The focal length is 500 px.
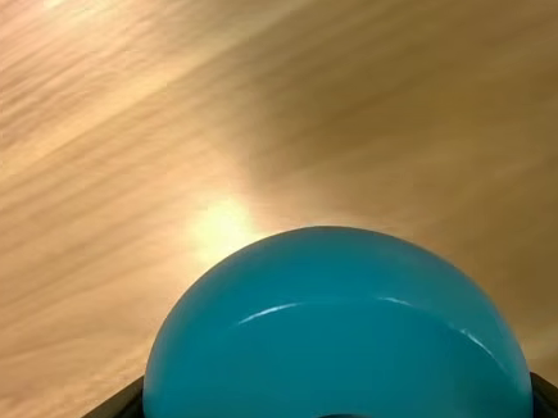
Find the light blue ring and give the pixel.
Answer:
(331,314)

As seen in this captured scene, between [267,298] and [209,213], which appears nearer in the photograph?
[267,298]

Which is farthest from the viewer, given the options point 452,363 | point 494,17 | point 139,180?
point 139,180

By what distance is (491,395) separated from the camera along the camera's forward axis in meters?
0.071

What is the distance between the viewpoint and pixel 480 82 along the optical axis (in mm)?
174

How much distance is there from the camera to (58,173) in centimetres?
19.3

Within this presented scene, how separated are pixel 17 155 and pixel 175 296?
76mm

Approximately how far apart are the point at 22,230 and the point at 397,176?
0.142 m

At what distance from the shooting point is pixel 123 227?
0.645 feet

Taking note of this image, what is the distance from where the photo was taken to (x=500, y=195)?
0.600 feet

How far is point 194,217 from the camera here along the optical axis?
19.4cm

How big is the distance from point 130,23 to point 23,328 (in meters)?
0.127

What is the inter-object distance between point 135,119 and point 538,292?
168 mm

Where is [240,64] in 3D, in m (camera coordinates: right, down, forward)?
(-0.013, -0.050, 0.179)

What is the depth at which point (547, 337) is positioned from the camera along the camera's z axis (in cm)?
19.6

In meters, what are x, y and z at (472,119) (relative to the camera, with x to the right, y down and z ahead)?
(0.070, -0.032, 0.177)

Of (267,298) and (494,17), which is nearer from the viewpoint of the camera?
(267,298)

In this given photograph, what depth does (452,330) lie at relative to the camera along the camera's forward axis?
6.9 cm
